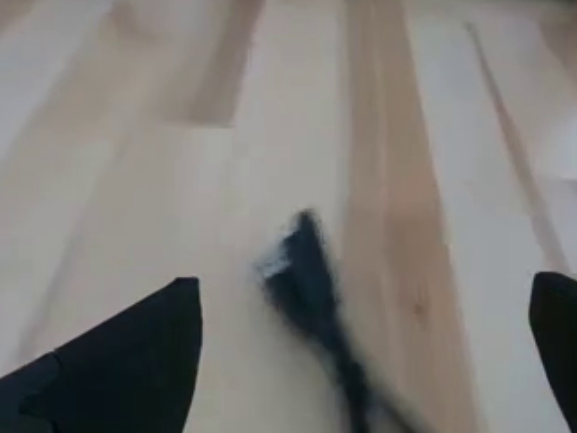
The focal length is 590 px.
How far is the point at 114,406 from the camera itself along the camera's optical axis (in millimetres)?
71

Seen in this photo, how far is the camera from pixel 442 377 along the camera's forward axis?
17.4cm

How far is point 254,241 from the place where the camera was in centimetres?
21.1

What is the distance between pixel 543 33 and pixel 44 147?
12.03 inches

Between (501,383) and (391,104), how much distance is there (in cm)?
15.6

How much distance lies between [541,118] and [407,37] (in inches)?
3.96

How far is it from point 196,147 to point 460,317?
128 millimetres

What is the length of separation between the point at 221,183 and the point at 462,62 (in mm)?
173

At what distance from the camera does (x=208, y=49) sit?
0.317 m

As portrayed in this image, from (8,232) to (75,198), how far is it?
0.086 feet

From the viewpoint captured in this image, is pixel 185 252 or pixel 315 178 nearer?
pixel 185 252

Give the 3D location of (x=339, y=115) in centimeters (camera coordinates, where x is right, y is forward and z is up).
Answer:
(2.4, 27.7, 4.8)

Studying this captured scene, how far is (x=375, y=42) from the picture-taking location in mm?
337

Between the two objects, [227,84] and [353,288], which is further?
[227,84]

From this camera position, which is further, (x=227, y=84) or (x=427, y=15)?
(x=427, y=15)

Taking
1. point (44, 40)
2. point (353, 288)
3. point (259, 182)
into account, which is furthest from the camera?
point (44, 40)

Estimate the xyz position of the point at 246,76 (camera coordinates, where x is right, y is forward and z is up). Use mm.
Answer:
(-21, 298, 71)

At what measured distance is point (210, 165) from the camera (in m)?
0.242

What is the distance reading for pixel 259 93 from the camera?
0.939 feet

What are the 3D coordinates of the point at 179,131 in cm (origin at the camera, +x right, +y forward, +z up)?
(-4.7, 25.8, 3.7)

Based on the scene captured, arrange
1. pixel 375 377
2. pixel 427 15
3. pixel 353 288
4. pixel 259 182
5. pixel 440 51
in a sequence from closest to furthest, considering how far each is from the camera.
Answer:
1. pixel 375 377
2. pixel 353 288
3. pixel 259 182
4. pixel 440 51
5. pixel 427 15

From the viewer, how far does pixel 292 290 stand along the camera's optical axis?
185 millimetres

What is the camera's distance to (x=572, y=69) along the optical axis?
331mm
